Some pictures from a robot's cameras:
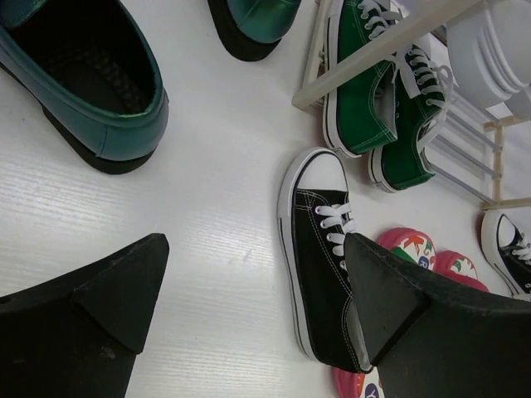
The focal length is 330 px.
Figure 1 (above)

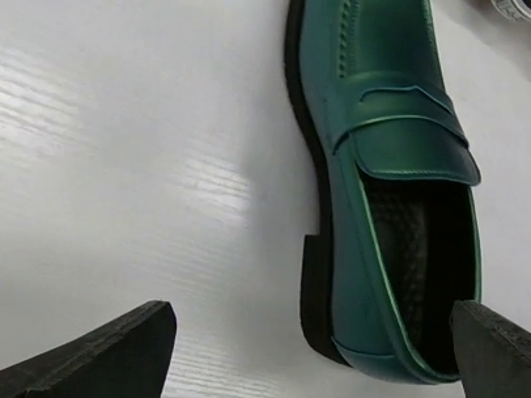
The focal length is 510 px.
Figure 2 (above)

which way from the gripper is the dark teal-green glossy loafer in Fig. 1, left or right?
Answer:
left
